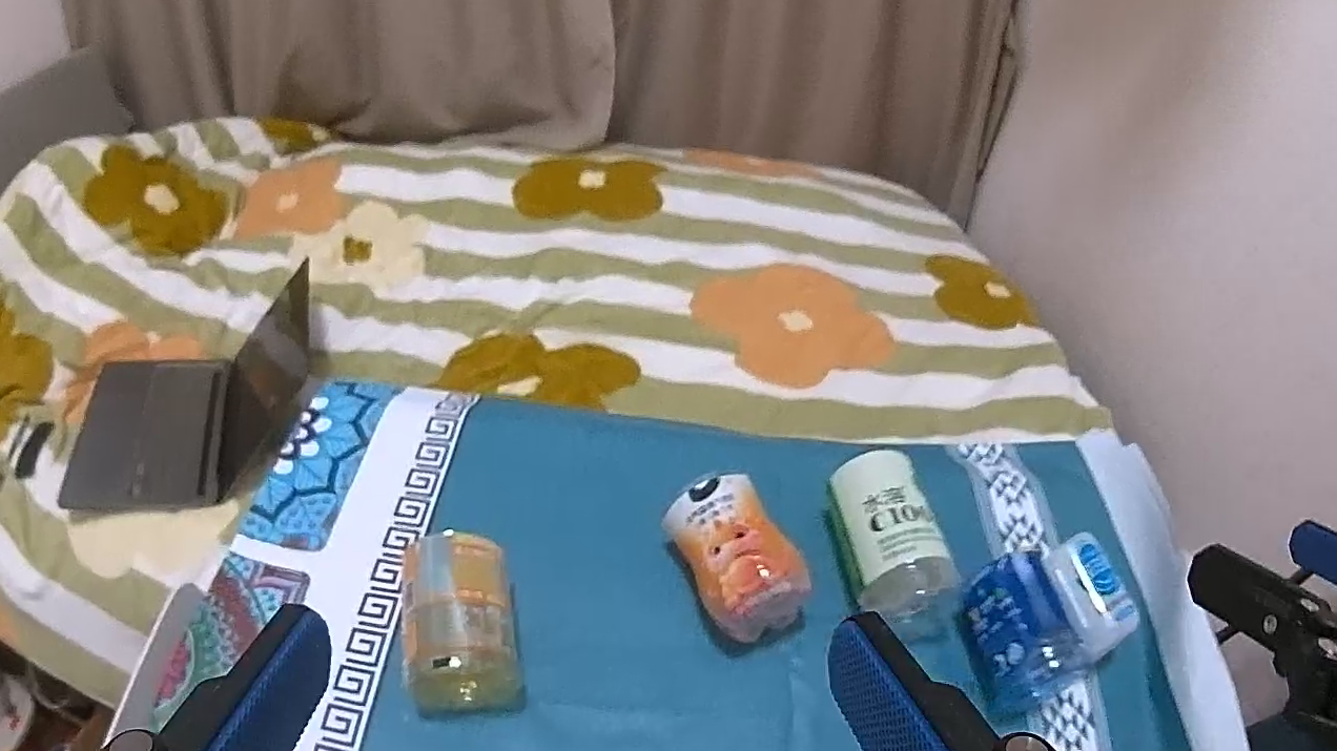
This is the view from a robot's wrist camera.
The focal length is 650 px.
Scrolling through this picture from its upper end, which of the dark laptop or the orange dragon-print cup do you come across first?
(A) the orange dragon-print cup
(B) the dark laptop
B

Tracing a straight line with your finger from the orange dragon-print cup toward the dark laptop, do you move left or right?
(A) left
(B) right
A

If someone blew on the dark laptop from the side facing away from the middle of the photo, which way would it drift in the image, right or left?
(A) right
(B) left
A

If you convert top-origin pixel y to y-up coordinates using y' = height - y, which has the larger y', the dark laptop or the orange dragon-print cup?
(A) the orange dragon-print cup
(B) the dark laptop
B

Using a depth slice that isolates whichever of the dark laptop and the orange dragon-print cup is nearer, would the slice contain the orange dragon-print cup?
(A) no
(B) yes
B

